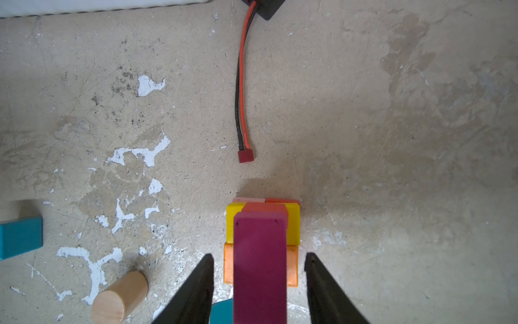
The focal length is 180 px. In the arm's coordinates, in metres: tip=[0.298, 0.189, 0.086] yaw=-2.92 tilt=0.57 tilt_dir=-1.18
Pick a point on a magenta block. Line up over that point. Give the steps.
Magenta block: pixel (259, 227)
Going straight down, the gripper lands at: (257, 263)
Offset right in the image ~ 0.002 m
Offset up in the image ~ 0.017 m
Image right, in the arm's axes = (cos(yaw), sin(yaw)) = (cos(-2.92), sin(-2.92)) = (-0.976, -0.220)
Image up, in the arm's axes = (-sin(yaw), cos(yaw)) = (0.220, -0.976)
Move = offset right * image right + offset up * image up = 0.002 * (-0.976, -0.220) + 0.017 * (0.220, -0.976) = (0.002, -0.017) m
Target = tip + move = (0.298, 0.189) + (0.002, -0.017) = (0.300, 0.172) m
Length of the move = sqrt(0.002**2 + (-0.017)**2) = 0.017 m
Lined up before moving (within 0.02 m)? 0.017 < 0.02, so yes
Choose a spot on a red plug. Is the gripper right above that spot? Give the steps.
Red plug: pixel (245, 154)
Going straight down, the gripper lands at: (257, 263)
Offset right in the image ~ -0.017 m
Offset up in the image ~ 0.063 m
Image right, in the arm's axes = (cos(yaw), sin(yaw)) = (cos(-2.92), sin(-2.92)) = (-0.976, -0.220)
Image up, in the arm's axes = (-sin(yaw), cos(yaw)) = (0.220, -0.976)
Move = offset right * image right + offset up * image up = -0.017 * (-0.976, -0.220) + 0.063 * (0.220, -0.976) = (0.030, -0.058) m
Target = tip + move = (0.298, 0.189) + (0.030, -0.058) = (0.328, 0.131) m
Length of the move = sqrt(0.030**2 + (-0.058)**2) = 0.065 m
Lined up (within 0.02 m)? 0.065 >= 0.02, so no
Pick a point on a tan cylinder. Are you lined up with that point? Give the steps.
Tan cylinder: pixel (119, 299)
Going straight down, the gripper lands at: (257, 263)
Offset right in the image ~ -0.119 m
Offset up in the image ~ -0.051 m
Image right, in the arm's axes = (cos(yaw), sin(yaw)) = (cos(-2.92), sin(-2.92)) = (-0.976, -0.220)
Image up, in the arm's axes = (-sin(yaw), cos(yaw)) = (0.220, -0.976)
Move = offset right * image right + offset up * image up = -0.119 * (-0.976, -0.220) + (-0.051) * (0.220, -0.976) = (0.105, 0.076) m
Target = tip + move = (0.298, 0.189) + (0.105, 0.076) = (0.403, 0.265) m
Length of the move = sqrt(0.105**2 + 0.076**2) = 0.130 m
Lined up (within 0.02 m)? 0.130 >= 0.02, so no
